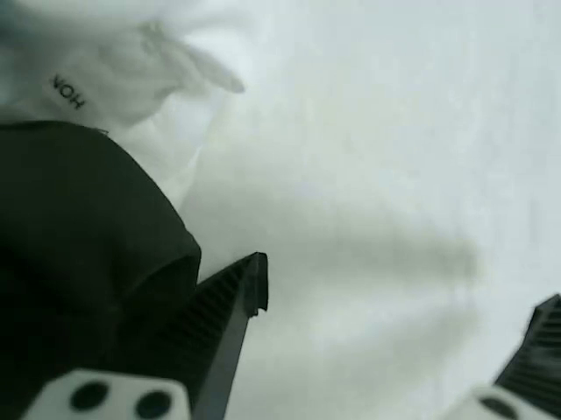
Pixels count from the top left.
### how far away is the point at <407, 208> from the camera in this shot
A) 0.124 meters
B) 0.564 meters
C) 0.058 meters
D) 0.265 meters
A) 0.124 meters

### What's the z-distance of the point at <155, 106> from the camera?
A) 0.416 meters
B) 0.776 meters
C) 0.223 meters
D) 0.120 meters
D) 0.120 meters

### Is the point at <408, 157> out past 0.3 meters from the camera?
A) No
B) Yes
A) No

### Work out how far the point at <254, 179> is from the camera's viewpoint.
A) 0.123 meters
B) 0.057 meters
C) 0.265 meters
A) 0.123 meters

### camera to the point at <31, 17> distance pls
A) 0.053 meters
B) 0.115 meters
C) 0.249 meters
D) 0.542 meters
B) 0.115 meters

### How far do you reckon the point at <544, 24> is from the point at <408, 157>?
A) 0.010 meters
B) 0.056 meters
C) 0.018 meters
D) 0.032 meters
B) 0.056 meters

